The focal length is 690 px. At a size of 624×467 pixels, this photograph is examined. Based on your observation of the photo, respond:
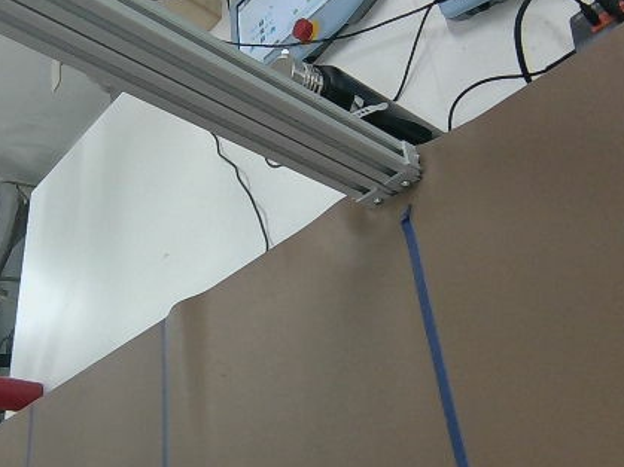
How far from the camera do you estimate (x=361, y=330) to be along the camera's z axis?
627 millimetres

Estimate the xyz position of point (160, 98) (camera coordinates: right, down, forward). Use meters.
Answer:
(-0.111, -0.098, 0.496)

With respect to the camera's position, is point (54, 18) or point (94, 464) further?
point (94, 464)

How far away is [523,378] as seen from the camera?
503 mm

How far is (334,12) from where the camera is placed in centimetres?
92.9

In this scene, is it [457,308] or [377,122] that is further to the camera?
[377,122]

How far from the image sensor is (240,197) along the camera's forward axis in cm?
102.5

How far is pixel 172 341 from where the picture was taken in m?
0.850

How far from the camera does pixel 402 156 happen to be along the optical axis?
1.986 feet

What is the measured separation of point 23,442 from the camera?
1.104 metres

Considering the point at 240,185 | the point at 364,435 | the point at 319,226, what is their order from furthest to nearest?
the point at 240,185
the point at 319,226
the point at 364,435

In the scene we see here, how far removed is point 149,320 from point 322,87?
626 mm

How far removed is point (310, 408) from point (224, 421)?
0.440 feet

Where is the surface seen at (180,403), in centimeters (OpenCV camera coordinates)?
(-15.5, 20.2, 80.2)

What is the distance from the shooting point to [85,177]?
149.9 cm

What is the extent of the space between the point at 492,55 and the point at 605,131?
0.260 m

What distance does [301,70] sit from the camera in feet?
2.039

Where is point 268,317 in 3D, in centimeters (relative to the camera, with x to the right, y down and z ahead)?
(-4.6, 8.9, 72.7)

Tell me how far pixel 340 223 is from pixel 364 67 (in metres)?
0.296

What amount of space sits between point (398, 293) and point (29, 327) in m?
1.142

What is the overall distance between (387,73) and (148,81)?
0.444 metres

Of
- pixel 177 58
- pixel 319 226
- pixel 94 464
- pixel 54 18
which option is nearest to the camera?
pixel 54 18

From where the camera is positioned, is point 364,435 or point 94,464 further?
point 94,464
